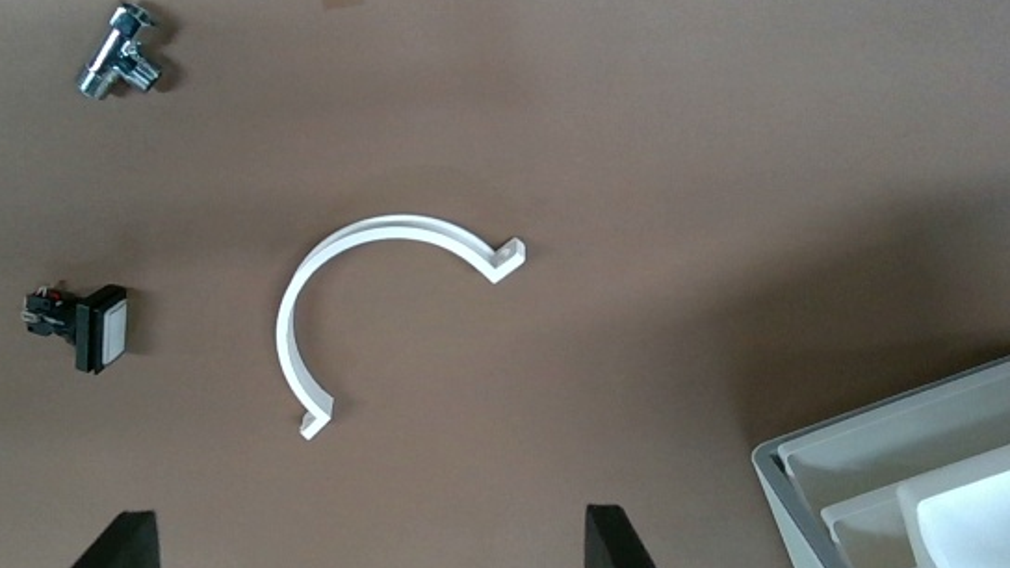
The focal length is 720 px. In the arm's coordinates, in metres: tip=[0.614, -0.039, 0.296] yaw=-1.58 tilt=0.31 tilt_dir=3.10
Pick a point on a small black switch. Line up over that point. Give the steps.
Small black switch: pixel (82, 323)
Where the gripper would land: (407, 160)
Error right in the picture ≈ -0.206 m
Error up in the picture ≈ -0.092 m
Picture right, in the arm's axes = (cos(yaw), sin(yaw)) = (cos(-1.58), sin(-1.58)) = (-0.009, -1.000)
Picture up, in the arm's axes = (-sin(yaw), cos(yaw)) = (1.000, -0.009)
Move = error right * picture right + error up * picture up = -0.206 * (-0.009, -1.000) + (-0.092) * (1.000, -0.009) = (-0.090, 0.207) m
Target = tip + move = (0.614, -0.039) + (-0.090, 0.207) = (0.524, 0.168) m
Length of the move = sqrt((-0.090)^2 + 0.207^2) = 0.226 m
Lined up already (within 0.02 m)? 0.226 >= 0.02, so no
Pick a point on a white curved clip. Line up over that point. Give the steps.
White curved clip: pixel (325, 253)
Where the gripper would land: (407, 160)
Error right in the picture ≈ -0.053 m
Error up in the picture ≈ -0.054 m
Picture right, in the arm's axes = (cos(yaw), sin(yaw)) = (cos(-1.58), sin(-1.58)) = (-0.009, -1.000)
Picture up, in the arm's axes = (-sin(yaw), cos(yaw)) = (1.000, -0.009)
Move = error right * picture right + error up * picture up = -0.053 * (-0.009, -1.000) + (-0.054) * (1.000, -0.009) = (-0.054, 0.053) m
Target = tip + move = (0.614, -0.039) + (-0.054, 0.053) = (0.560, 0.014) m
Length of the move = sqrt((-0.054)^2 + 0.053^2) = 0.076 m
Lined up already (within 0.02 m)? 0.076 >= 0.02, so no
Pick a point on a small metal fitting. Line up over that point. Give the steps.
Small metal fitting: pixel (121, 54)
Where the gripper would land: (407, 160)
Error right in the picture ≈ -0.161 m
Error up in the picture ≈ 0.069 m
Picture right, in the arm's axes = (cos(yaw), sin(yaw)) = (cos(-1.58), sin(-1.58)) = (-0.009, -1.000)
Picture up, in the arm's axes = (-sin(yaw), cos(yaw)) = (1.000, -0.009)
Move = error right * picture right + error up * picture up = -0.161 * (-0.009, -1.000) + 0.069 * (1.000, -0.009) = (0.070, 0.160) m
Target = tip + move = (0.614, -0.039) + (0.070, 0.160) = (0.684, 0.121) m
Length of the move = sqrt(0.070^2 + 0.160^2) = 0.175 m
Lined up already (within 0.02 m)? 0.175 >= 0.02, so no
